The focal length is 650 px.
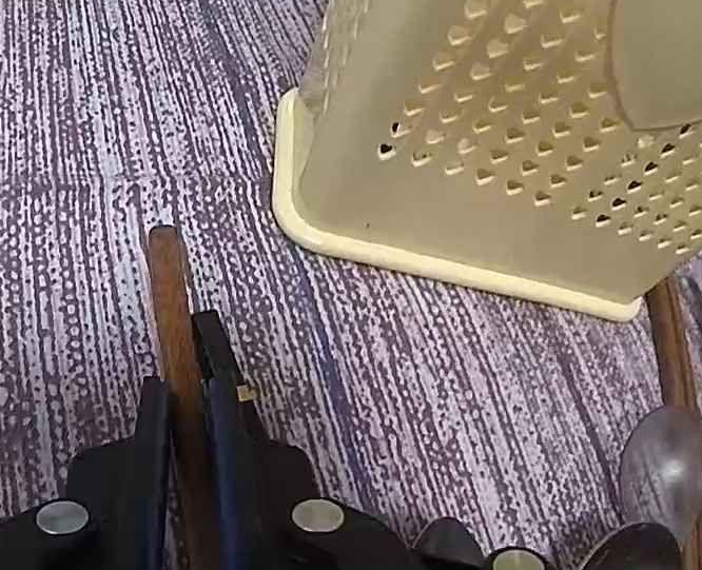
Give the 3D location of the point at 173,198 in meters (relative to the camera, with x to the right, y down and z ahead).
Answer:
(-0.046, -0.022, 0.161)

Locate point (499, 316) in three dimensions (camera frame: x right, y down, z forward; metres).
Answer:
(0.043, 0.009, 0.185)

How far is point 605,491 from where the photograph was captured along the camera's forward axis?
169 mm

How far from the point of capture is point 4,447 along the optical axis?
113 millimetres

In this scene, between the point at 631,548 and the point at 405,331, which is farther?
the point at 405,331

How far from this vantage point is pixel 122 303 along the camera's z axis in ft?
0.46

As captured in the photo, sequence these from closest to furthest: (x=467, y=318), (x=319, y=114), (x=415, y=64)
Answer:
1. (x=415, y=64)
2. (x=319, y=114)
3. (x=467, y=318)

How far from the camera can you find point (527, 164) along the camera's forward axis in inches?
5.97

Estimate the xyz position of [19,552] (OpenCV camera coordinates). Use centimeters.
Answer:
(-3.8, 3.4, 6.6)

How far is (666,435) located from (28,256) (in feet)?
0.58

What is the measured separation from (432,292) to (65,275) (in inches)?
3.83

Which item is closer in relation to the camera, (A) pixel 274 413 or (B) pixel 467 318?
(A) pixel 274 413

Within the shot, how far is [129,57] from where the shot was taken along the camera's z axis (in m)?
0.18

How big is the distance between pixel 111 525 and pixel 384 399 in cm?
8.7

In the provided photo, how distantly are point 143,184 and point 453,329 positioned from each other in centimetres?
9.1

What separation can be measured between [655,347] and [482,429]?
88 millimetres

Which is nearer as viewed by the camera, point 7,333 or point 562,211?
point 7,333

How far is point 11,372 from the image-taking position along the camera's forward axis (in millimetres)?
121

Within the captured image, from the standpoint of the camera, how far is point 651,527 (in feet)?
0.46

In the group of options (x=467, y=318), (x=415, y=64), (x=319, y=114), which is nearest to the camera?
(x=415, y=64)

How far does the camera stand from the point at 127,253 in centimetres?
14.8

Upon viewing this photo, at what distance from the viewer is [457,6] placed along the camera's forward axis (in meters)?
0.11

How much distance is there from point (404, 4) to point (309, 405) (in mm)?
88
